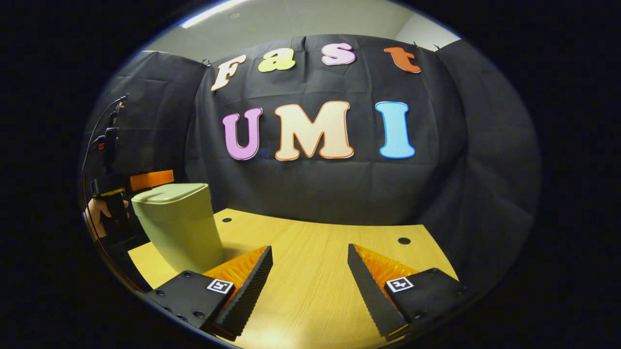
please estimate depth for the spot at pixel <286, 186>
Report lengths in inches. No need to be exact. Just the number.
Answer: 29
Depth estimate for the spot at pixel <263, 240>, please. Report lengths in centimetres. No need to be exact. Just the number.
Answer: 56
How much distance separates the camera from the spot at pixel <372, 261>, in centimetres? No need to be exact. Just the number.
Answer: 11
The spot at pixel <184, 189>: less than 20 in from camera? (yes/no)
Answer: yes
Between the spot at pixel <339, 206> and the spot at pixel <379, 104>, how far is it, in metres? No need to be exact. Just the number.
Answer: 0.53
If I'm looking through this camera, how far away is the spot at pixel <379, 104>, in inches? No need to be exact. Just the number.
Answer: 21
